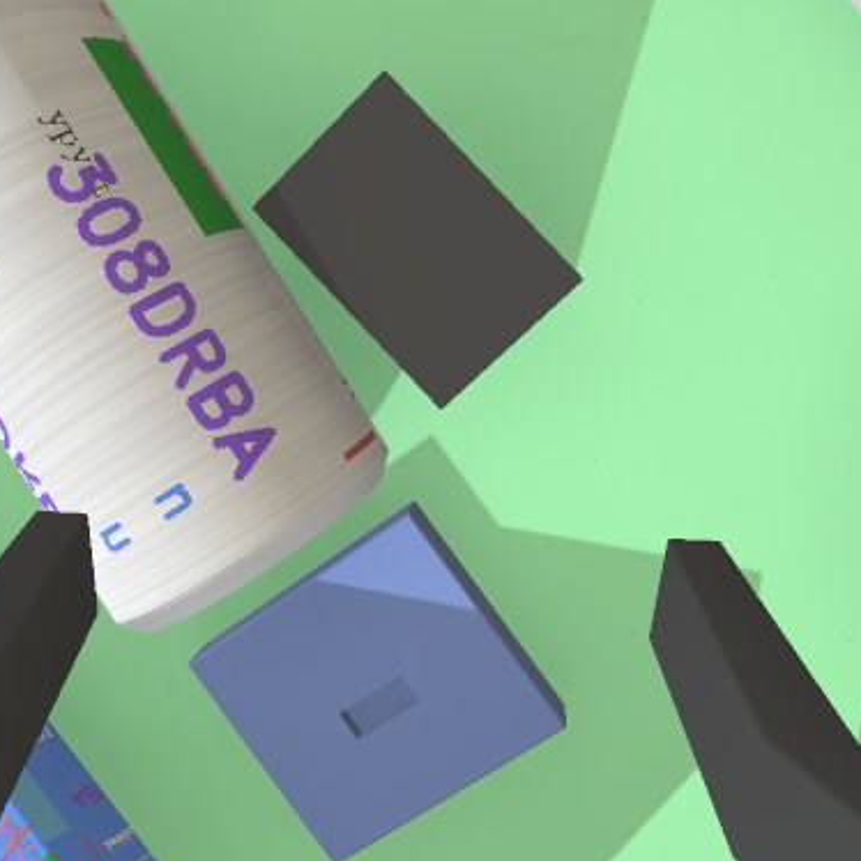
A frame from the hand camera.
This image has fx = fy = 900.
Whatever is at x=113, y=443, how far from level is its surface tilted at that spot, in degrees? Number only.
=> 2
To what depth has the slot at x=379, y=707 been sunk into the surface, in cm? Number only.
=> 0.4
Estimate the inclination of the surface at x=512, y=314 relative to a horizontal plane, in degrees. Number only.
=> 0
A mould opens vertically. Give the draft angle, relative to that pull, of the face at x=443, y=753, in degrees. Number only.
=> 90
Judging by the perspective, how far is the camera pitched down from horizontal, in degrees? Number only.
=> 77
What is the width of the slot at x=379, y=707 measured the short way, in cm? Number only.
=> 0.8
